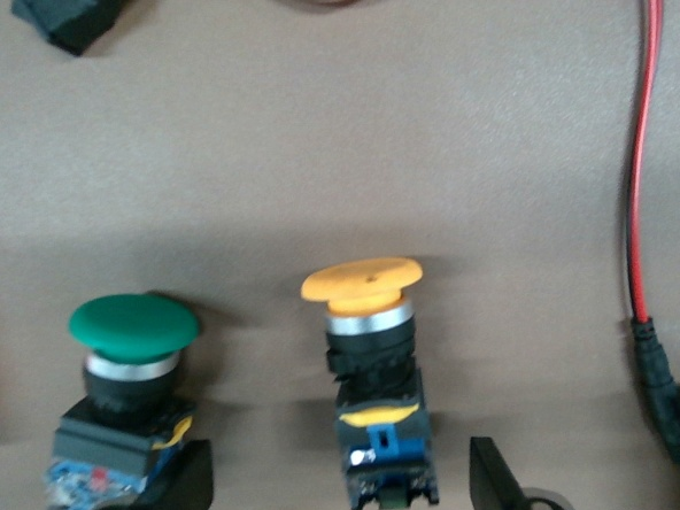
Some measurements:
TCP to the green-capped button, side/vertical/depth components in cm? Round it. Write numbers in words.
Left: seven centimetres, then up: five centimetres, then back: two centimetres
